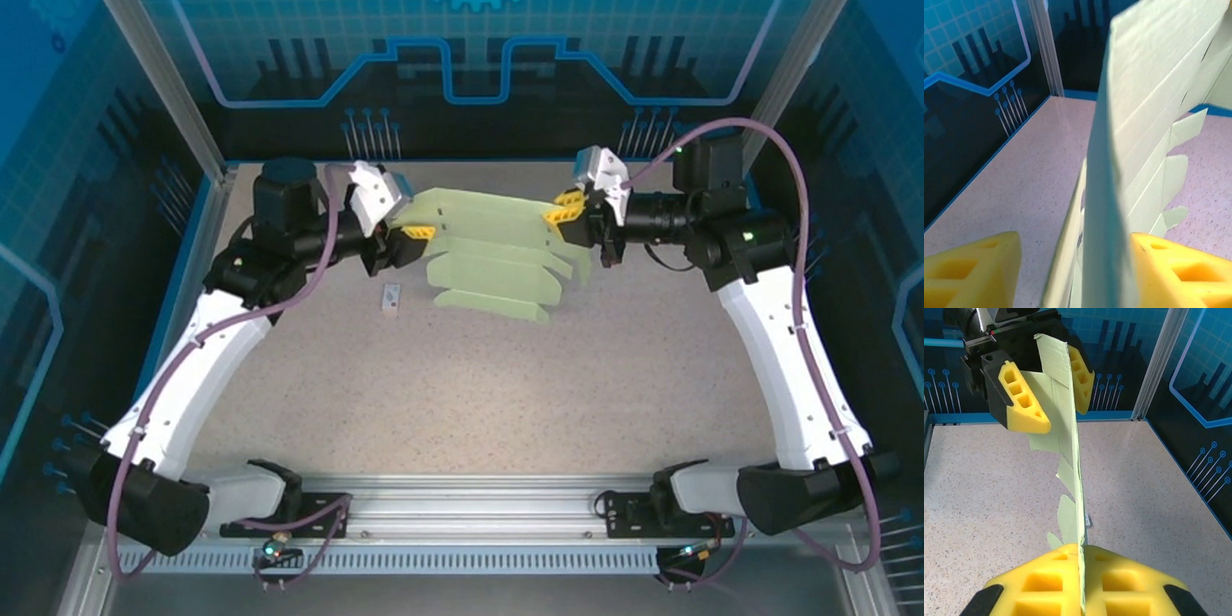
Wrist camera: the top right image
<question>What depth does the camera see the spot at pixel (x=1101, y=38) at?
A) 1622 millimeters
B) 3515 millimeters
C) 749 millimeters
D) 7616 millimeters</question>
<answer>C)</answer>
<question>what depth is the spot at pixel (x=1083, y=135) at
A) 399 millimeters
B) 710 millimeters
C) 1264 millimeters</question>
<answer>B)</answer>
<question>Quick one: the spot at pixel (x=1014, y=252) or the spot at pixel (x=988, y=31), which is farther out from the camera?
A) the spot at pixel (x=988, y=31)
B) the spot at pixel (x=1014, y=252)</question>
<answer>A)</answer>
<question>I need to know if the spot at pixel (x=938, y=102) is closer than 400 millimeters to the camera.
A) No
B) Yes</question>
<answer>A)</answer>
